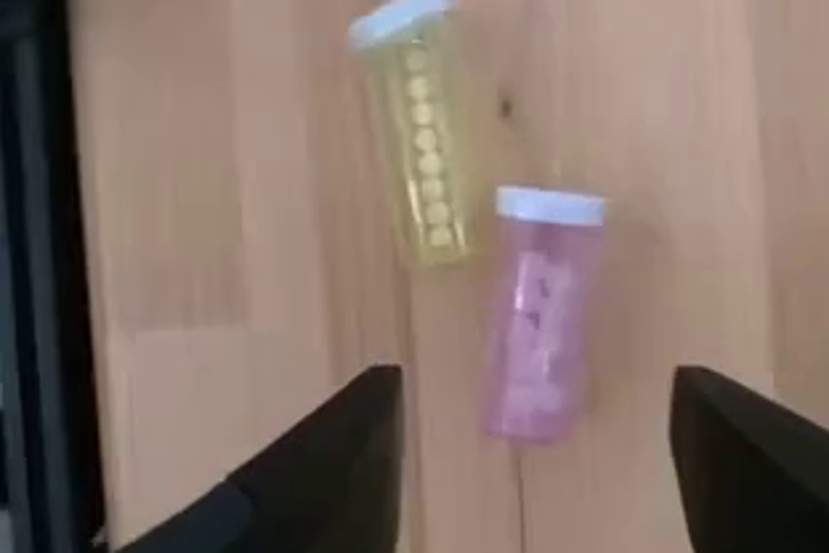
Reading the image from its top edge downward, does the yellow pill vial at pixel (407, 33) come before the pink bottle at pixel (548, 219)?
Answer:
Yes.
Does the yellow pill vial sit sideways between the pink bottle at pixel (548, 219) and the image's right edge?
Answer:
No.
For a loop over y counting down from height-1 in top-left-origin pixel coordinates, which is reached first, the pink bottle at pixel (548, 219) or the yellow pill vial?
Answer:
The pink bottle.
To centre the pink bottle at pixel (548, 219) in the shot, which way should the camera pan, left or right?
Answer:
Right.
